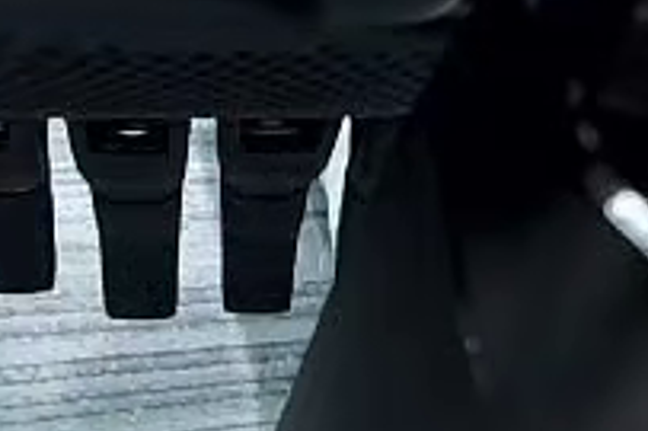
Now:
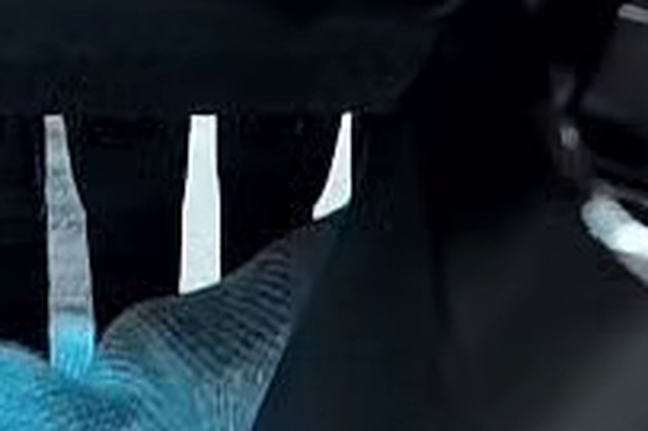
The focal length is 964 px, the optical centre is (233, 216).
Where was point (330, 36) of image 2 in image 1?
on the gripper
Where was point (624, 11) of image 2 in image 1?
on the gripper
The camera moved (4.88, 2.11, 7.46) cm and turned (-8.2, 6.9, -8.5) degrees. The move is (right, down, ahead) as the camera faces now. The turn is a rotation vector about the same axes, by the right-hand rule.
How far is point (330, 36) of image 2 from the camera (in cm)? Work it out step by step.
In image 1: it moves with the camera, so can't triangulate
Depth by eye ≈ 7.8 cm
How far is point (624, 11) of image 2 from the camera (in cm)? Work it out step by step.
In image 1: it moves with the camera, so can't triangulate
Depth by eye ≈ 6.1 cm
